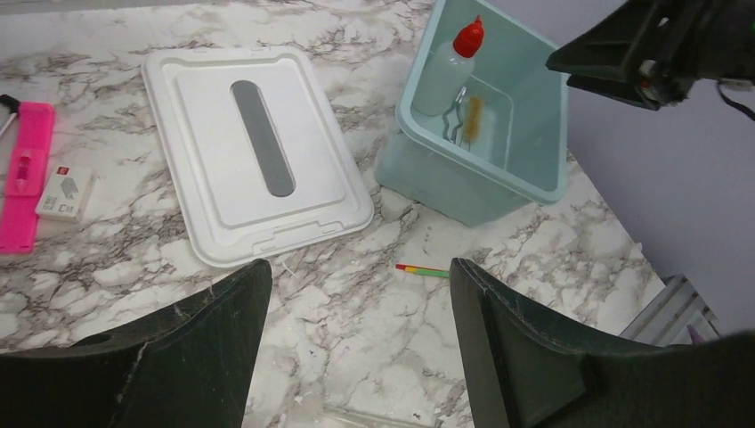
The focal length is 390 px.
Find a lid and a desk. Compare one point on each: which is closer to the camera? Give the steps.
Lid: at (205, 152), depth ≈ 43.5 cm
Desk: at (534, 259), depth ≈ 57.5 cm
Compare the depths: 43.5 < 57.5
Closer to the camera: lid
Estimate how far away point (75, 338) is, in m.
0.337
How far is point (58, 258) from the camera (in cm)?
35.5
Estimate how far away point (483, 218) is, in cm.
51.5
